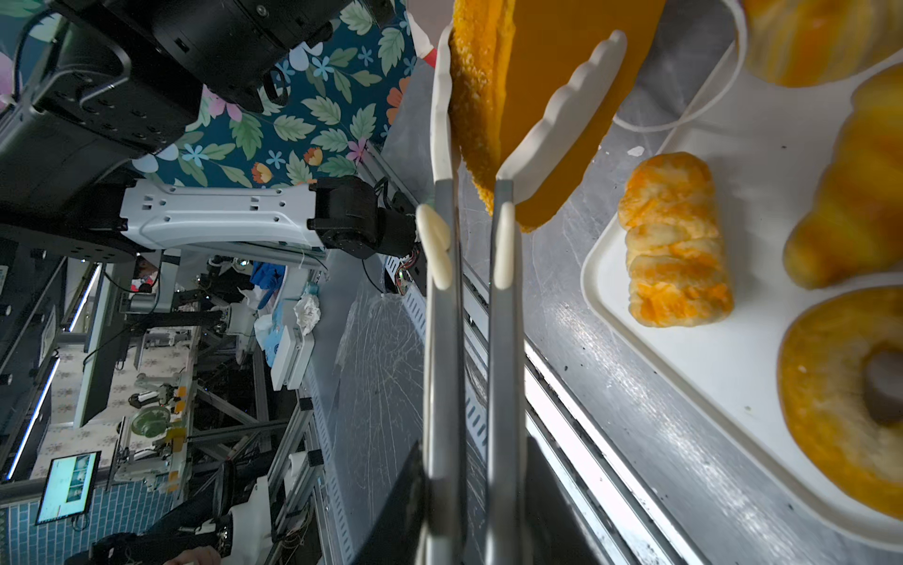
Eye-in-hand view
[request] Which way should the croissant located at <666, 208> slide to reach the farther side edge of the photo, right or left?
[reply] Left
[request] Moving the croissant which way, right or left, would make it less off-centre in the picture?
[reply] Left
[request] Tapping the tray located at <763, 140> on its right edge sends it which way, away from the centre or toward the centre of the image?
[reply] Toward the centre
